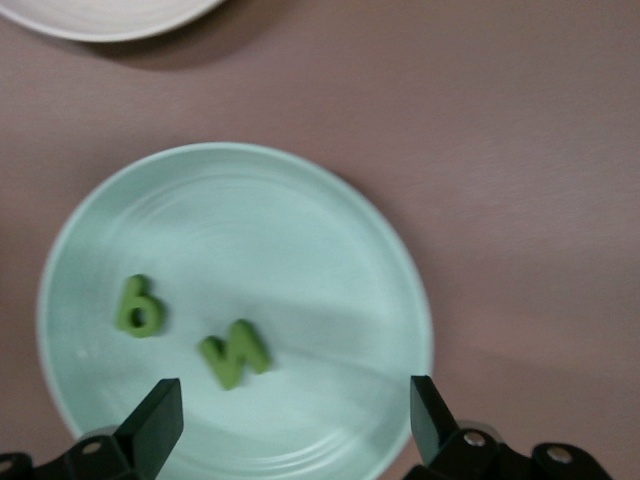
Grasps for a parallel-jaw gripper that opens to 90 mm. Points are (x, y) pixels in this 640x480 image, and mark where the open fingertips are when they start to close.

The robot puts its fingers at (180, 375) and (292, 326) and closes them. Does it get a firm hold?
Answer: Yes

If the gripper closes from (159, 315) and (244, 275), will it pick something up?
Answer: No

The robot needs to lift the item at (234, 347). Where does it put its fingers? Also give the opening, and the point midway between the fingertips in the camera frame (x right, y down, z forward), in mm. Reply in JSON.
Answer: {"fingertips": [[195, 374], [277, 330]], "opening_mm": 55, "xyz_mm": [-47, 61, 210]}

